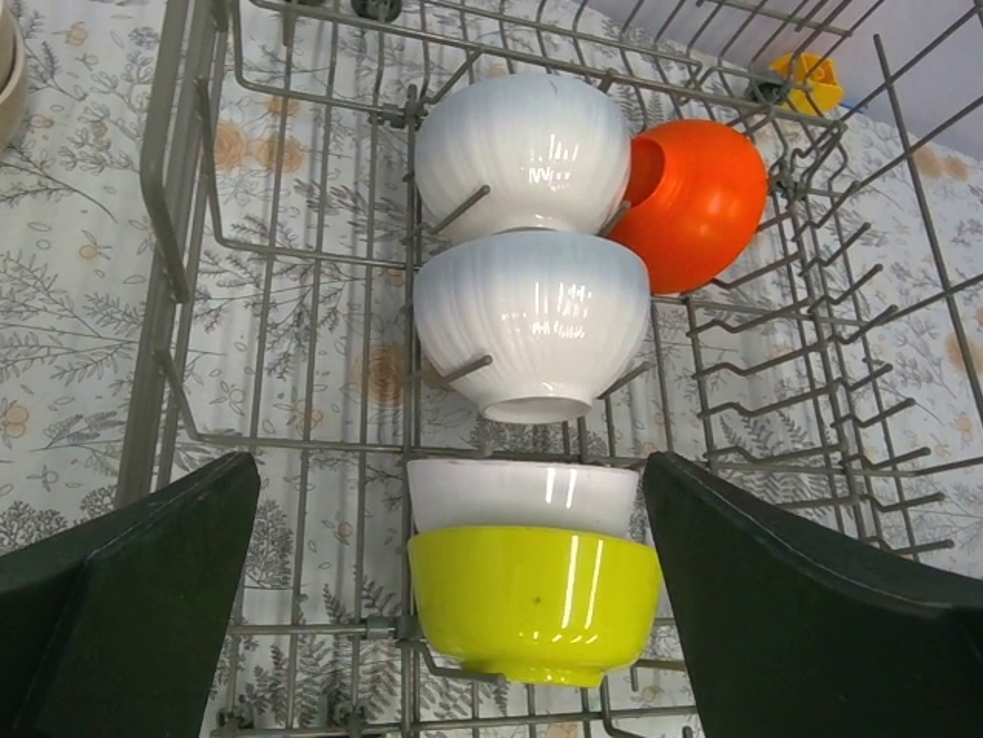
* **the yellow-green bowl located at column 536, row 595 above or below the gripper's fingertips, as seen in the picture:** below
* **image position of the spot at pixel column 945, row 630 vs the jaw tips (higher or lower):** lower
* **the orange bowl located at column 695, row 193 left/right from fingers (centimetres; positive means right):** 13.3
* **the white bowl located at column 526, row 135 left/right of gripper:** right
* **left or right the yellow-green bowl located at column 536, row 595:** right
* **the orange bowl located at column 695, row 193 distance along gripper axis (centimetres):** 24.0
